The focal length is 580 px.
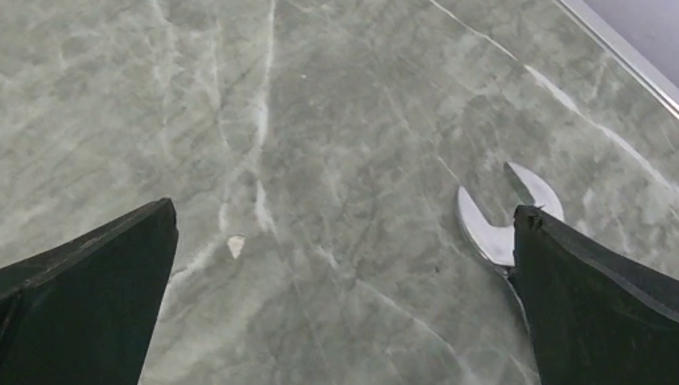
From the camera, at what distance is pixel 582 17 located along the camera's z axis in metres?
0.28

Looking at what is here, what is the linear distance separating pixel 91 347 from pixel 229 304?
0.374 ft

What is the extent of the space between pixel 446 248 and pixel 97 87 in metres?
0.17

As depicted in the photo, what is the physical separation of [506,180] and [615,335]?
161mm

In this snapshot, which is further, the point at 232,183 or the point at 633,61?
the point at 633,61

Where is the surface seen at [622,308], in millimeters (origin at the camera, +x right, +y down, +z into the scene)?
(42, 17, 86)

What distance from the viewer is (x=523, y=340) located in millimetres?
221

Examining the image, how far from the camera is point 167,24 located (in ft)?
0.88

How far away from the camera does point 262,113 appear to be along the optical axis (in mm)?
253

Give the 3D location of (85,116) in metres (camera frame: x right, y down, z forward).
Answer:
(-0.109, -0.033, 0.250)

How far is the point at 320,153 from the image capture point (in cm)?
24.7

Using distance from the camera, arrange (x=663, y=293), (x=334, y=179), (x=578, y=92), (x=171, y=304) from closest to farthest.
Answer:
1. (x=663, y=293)
2. (x=171, y=304)
3. (x=334, y=179)
4. (x=578, y=92)

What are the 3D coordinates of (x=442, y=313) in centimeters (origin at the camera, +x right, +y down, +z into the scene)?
(4.0, 4.6, 22.4)

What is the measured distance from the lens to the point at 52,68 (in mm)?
259

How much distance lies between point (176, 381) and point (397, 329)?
81 millimetres

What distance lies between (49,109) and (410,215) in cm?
16.1

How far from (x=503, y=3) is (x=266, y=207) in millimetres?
157

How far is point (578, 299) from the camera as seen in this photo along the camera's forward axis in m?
0.10

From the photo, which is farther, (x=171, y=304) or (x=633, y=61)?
(x=633, y=61)

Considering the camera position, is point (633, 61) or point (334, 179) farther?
point (633, 61)

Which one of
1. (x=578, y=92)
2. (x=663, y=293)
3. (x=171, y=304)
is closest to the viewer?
(x=663, y=293)

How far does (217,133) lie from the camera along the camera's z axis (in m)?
0.25

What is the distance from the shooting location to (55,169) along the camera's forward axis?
0.24 metres
